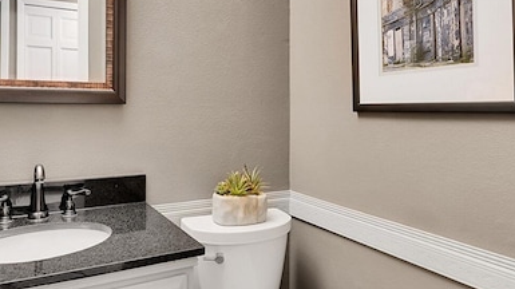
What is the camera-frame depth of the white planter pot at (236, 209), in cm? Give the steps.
Opposite edges: (211, 209), (267, 209)
Actual size across the view ≈ 20.0 cm
Apparent size = 267 − 211 = 56 px
Focal length ≈ 400 px
Distance from the camera = focal length × actual size ÷ apparent size = 400 × 20.0 ÷ 56 = 142.9 cm
